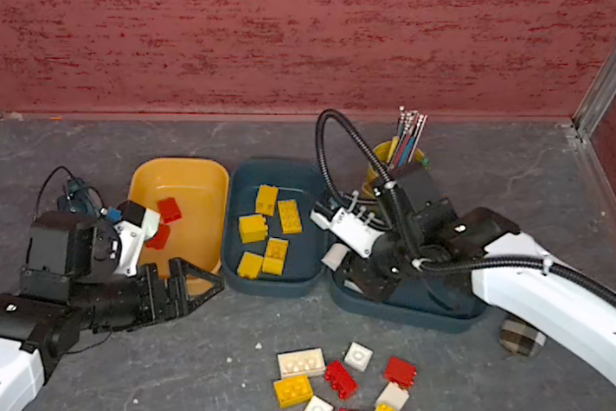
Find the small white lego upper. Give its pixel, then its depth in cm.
(356, 355), 92.5 cm
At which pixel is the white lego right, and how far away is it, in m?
(394, 394), 0.882 m
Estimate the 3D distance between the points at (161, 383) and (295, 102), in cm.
61.6
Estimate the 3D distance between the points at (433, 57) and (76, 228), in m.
0.79
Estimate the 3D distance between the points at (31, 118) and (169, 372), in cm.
62.1
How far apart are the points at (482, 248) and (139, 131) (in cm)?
78.8
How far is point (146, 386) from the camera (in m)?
0.90
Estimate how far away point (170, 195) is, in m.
1.12
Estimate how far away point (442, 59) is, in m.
1.17
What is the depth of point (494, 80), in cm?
121.3
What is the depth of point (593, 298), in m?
0.52
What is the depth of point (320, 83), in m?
1.22
